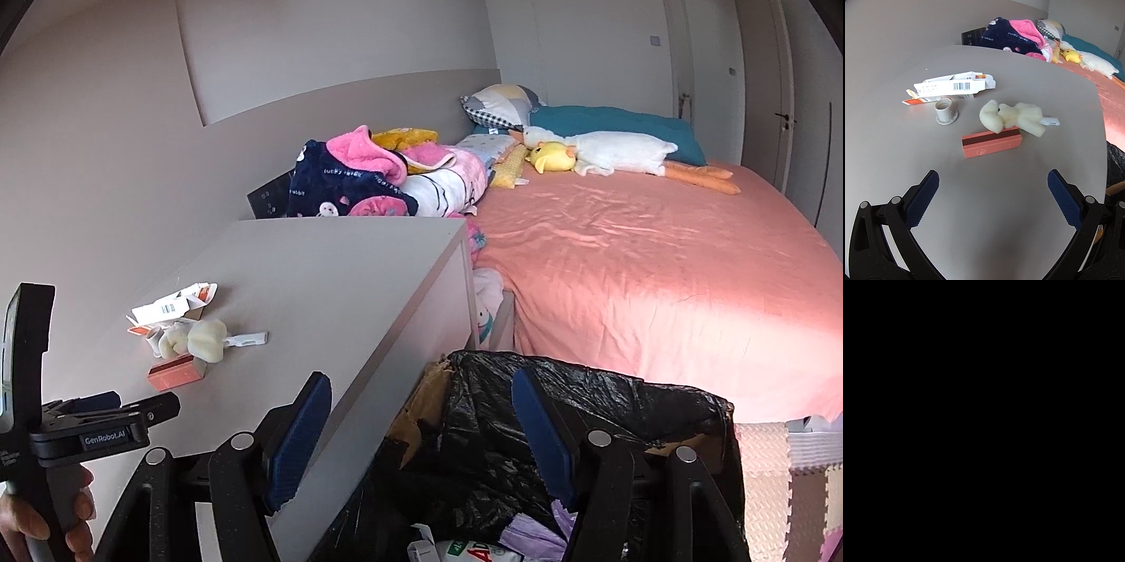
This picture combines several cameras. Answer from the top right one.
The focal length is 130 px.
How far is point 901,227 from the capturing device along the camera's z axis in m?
0.05

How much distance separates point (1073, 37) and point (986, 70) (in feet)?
6.13

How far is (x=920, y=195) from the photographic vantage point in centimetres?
7.9

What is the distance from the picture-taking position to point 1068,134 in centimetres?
16.7

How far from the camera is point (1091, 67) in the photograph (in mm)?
912

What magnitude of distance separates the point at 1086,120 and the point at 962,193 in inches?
8.83

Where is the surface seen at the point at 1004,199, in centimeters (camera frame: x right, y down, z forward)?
(1.9, 6.1, 12.7)

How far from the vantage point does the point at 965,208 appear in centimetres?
12.3

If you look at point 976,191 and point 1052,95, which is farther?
point 1052,95

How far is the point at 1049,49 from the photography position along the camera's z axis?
2.208 feet

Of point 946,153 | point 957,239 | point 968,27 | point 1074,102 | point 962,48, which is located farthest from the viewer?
point 968,27

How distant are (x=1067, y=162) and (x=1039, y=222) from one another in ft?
0.27

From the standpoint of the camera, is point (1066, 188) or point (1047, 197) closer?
point (1066, 188)

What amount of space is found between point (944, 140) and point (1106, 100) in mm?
1114

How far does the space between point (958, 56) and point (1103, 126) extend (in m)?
0.39

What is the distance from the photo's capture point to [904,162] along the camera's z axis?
152 mm

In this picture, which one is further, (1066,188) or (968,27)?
(968,27)

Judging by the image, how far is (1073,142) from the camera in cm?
15.9

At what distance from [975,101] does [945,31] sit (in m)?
0.35

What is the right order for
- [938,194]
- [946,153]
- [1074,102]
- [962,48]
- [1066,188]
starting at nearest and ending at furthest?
[1066,188] → [938,194] → [946,153] → [1074,102] → [962,48]

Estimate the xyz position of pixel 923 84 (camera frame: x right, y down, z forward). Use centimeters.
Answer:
(-8.8, -7.8, 16.5)

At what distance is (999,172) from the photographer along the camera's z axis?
14.3 cm

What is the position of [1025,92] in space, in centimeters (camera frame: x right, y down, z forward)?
(7.1, -8.4, 21.8)
